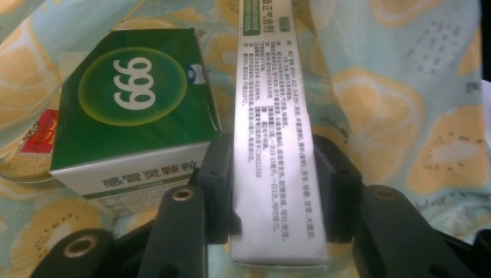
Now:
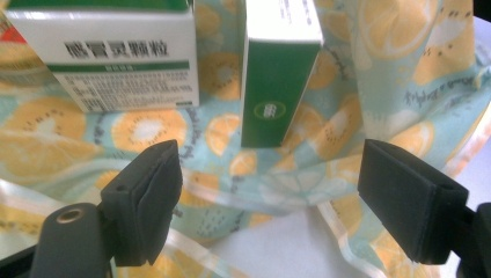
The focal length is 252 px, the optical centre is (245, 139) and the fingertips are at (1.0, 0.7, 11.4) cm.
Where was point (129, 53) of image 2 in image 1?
[161, 174]
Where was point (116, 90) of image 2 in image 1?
[145, 199]
